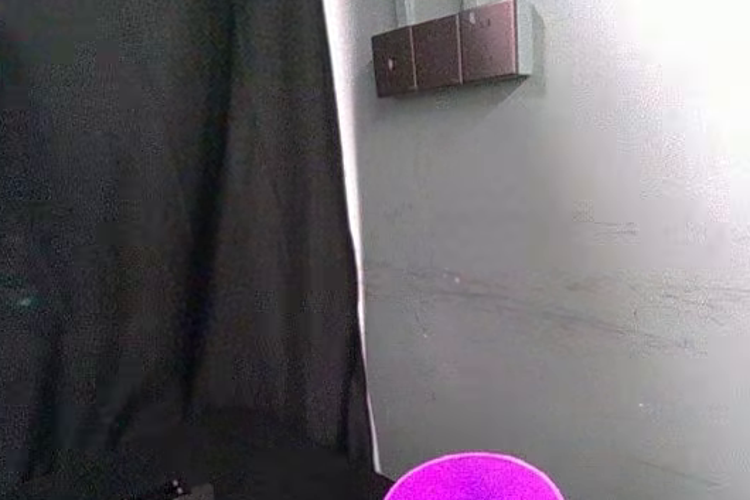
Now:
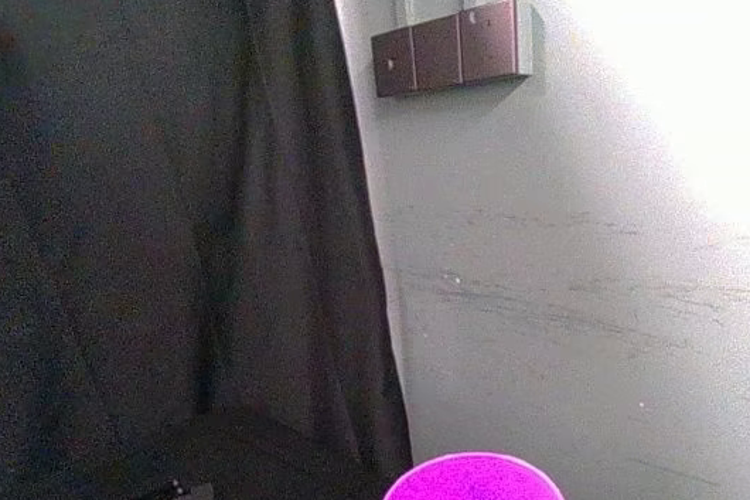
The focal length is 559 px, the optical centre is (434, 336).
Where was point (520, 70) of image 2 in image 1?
[519, 70]
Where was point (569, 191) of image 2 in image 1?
[569, 191]
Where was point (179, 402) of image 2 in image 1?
[178, 402]
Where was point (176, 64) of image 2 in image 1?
[175, 62]
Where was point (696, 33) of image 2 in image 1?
[697, 33]
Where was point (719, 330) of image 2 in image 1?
[719, 330]
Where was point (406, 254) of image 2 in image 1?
[406, 253]
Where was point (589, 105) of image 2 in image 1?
[589, 105]
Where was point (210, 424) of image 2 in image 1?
[209, 423]
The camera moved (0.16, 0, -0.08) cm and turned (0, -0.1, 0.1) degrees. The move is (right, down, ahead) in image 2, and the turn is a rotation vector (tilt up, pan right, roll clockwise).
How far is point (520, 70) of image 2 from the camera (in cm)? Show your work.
In image 1: (519, 70)
Lens distortion: small
Without the rotation = (519, 70) rotated by (0, 0.1, -0.1) degrees = (520, 70)
Parallax in x = 520 - 520 = 0 px, too small to triangulate
Depth: about 70.8 cm
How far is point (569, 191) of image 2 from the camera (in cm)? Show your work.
In image 1: (569, 191)
Lens distortion: small
Without the rotation = (569, 191) rotated by (0, 0.1, -0.1) degrees = (570, 191)
Parallax in x = 570 - 569 = 1 px, too small to triangulate
Depth: about 73.9 cm
